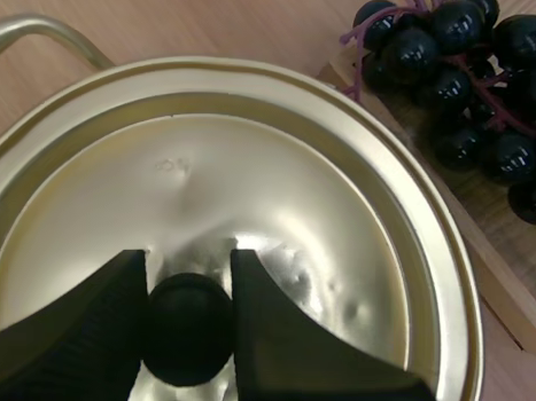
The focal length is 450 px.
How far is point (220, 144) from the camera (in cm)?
14.5
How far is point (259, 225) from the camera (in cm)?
13.9
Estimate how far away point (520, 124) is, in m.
0.169
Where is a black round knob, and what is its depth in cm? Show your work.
Location: (188, 336)
Edges: (188, 273), (188, 386)
Apparent size = 386 - 273 = 113 px
Actual size ≈ 2.8 cm
Depth = focal length × actual size / apparent size = 450 × 2.8 / 113 = 11.2 cm
